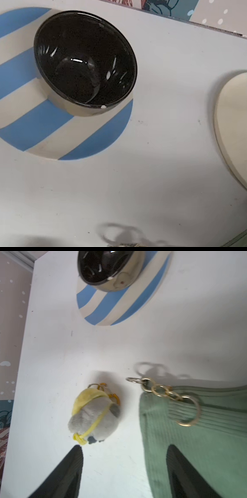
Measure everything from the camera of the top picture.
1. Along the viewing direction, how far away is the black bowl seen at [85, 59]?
34.9 centimetres
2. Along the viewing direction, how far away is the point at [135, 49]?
44.1 centimetres
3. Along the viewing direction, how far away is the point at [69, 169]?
31.3 centimetres
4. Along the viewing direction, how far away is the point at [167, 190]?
35.5 centimetres
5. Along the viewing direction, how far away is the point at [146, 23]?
47.6 centimetres
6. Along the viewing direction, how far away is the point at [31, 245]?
25.9 centimetres
